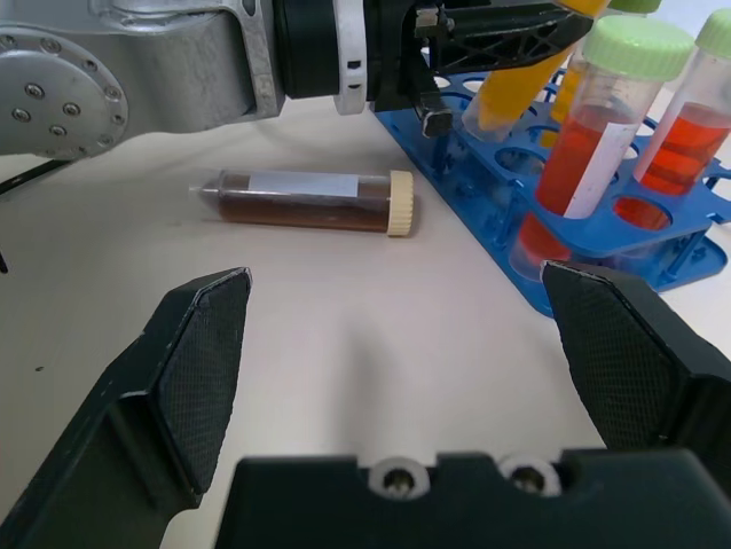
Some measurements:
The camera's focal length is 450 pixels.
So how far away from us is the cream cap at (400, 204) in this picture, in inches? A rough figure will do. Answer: 9 inches.
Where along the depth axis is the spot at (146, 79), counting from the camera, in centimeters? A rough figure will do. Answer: 16 centimeters.
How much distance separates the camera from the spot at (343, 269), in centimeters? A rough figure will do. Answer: 22 centimeters.
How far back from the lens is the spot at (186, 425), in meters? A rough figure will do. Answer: 0.07 meters.
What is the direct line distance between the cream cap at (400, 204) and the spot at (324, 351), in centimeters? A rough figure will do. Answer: 9 centimeters.
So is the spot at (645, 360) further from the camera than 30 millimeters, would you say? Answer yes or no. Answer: Yes.
